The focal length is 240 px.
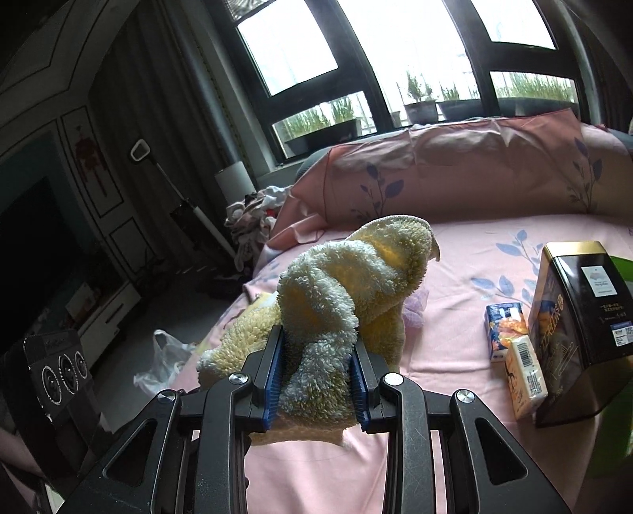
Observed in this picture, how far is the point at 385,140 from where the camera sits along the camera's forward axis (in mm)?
570

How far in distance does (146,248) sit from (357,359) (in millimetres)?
2461

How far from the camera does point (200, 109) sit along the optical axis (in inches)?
40.23

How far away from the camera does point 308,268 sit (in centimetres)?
10.4

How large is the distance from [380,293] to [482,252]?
1.213 feet

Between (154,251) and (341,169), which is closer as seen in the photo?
(341,169)

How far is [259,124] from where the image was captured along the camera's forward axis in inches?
48.10

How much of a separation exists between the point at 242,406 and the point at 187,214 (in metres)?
1.328

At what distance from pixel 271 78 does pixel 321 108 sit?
1.151 ft

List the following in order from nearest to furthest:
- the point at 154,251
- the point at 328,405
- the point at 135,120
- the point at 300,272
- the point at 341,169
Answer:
1. the point at 328,405
2. the point at 300,272
3. the point at 341,169
4. the point at 135,120
5. the point at 154,251

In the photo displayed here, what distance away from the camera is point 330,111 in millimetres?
1122

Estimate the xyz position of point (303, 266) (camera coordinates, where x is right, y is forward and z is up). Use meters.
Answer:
(-0.005, 0.105, 0.002)

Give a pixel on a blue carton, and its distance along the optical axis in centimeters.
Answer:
[505, 328], 21.1 centimeters

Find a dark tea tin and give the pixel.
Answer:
(577, 316)

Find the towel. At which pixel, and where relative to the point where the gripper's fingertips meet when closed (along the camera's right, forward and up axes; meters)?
(348, 285), offset (0.014, -0.024, 0.030)

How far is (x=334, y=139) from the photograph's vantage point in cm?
121.5

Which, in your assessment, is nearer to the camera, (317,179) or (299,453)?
(299,453)

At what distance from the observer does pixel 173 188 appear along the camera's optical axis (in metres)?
1.119

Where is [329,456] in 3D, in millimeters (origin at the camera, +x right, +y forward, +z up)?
(16, 202, -194)

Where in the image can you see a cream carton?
[528, 375]

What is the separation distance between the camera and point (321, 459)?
7.92 inches
